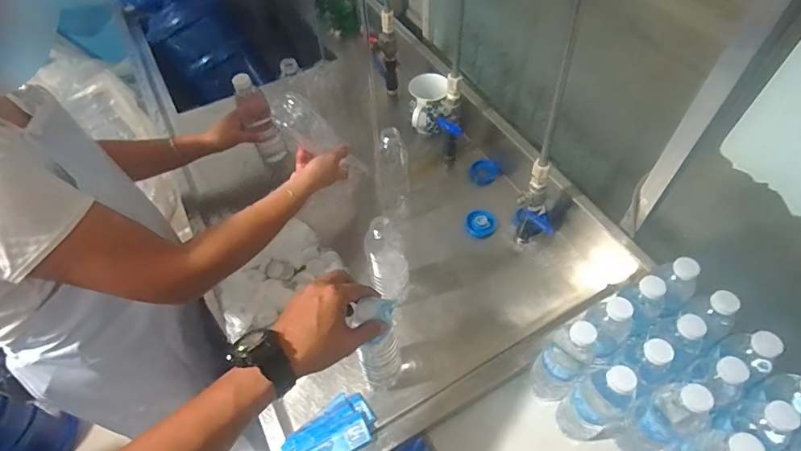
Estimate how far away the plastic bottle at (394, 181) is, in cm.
85.6
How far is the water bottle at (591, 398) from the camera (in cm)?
63.7
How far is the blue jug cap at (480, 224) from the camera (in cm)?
90.5
